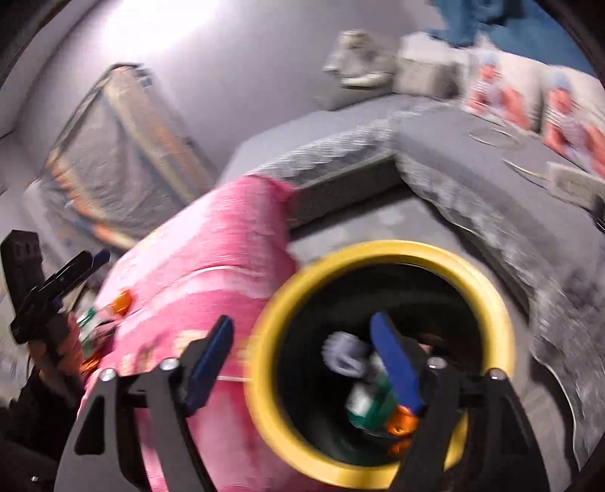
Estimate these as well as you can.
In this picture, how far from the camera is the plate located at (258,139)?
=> not visible
